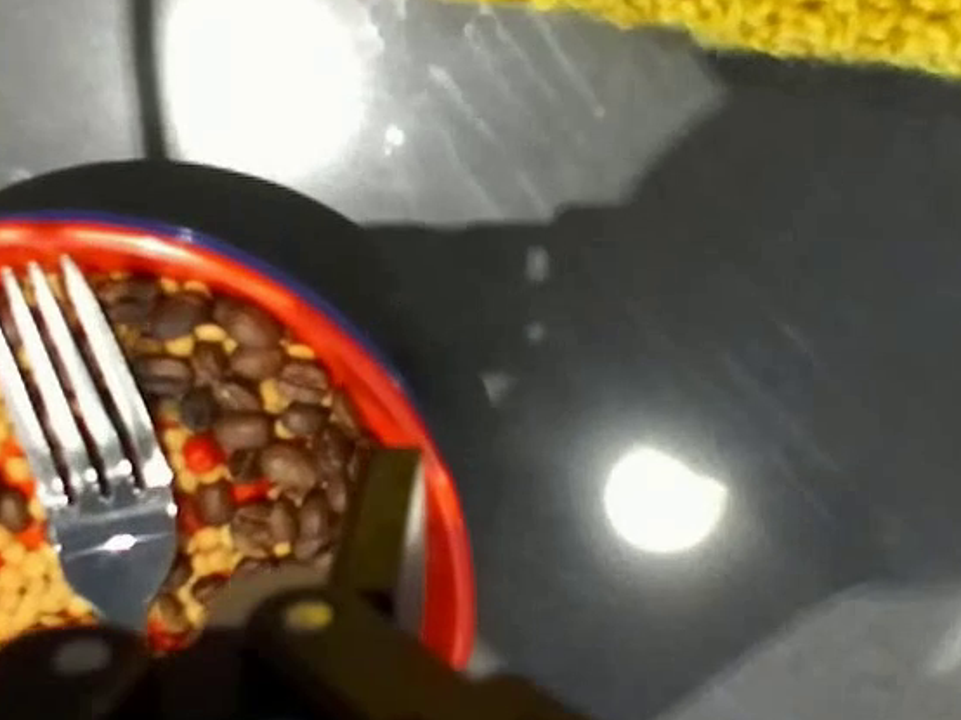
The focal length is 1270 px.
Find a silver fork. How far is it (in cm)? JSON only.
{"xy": [92, 450], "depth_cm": 25.1}
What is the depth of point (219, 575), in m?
0.265
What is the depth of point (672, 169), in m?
0.264
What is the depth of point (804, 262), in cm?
27.1
